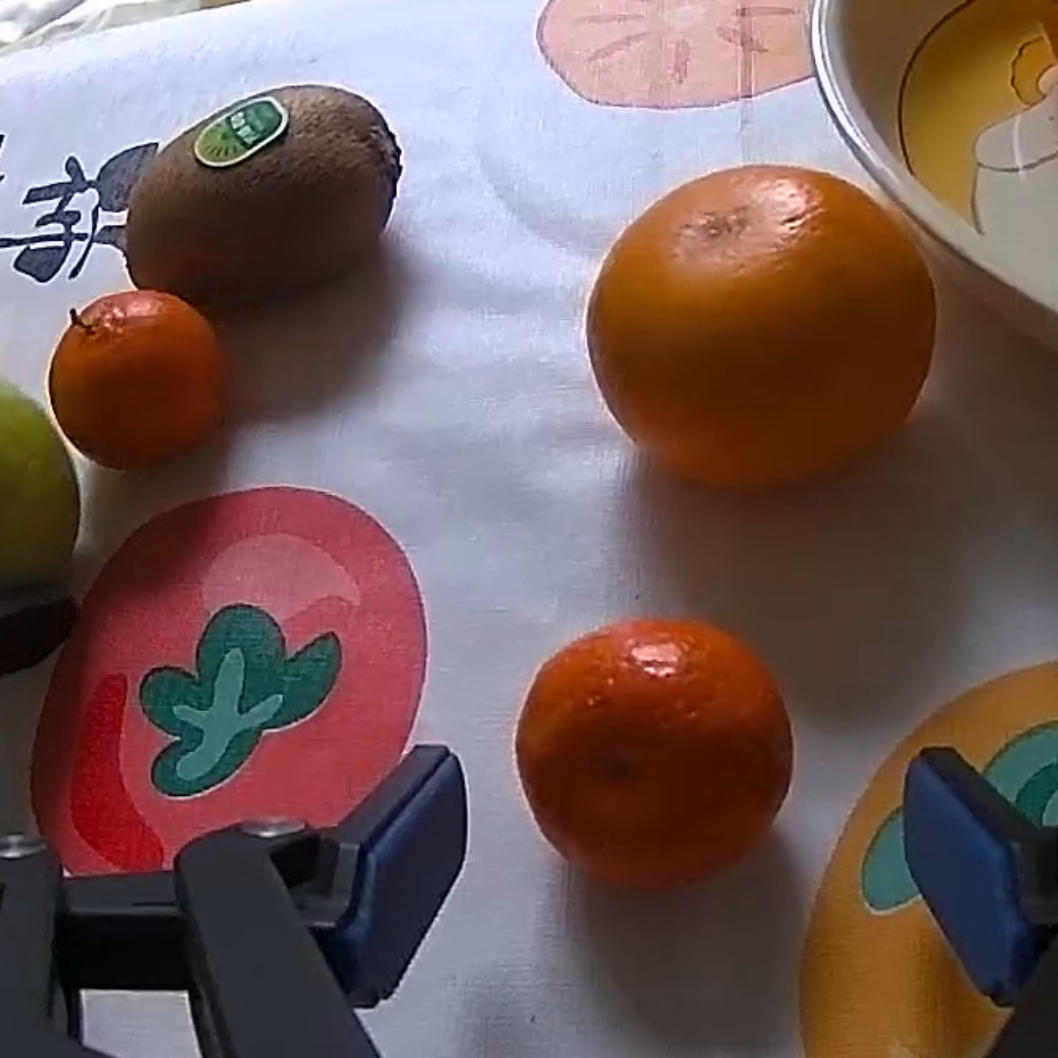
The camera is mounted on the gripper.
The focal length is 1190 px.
Horizontally in the image, is the small mandarin on the left or the right of the kiwi?
Right
Ignoring horizontal offset, is the kiwi down or up from the small mandarin in the frame?
Up
Would you say the small mandarin is narrower than 6.1 centimetres? (Y/N)
Y
Would carrying the small mandarin to the kiwi move it farther from the camera or closer to the camera?
Farther
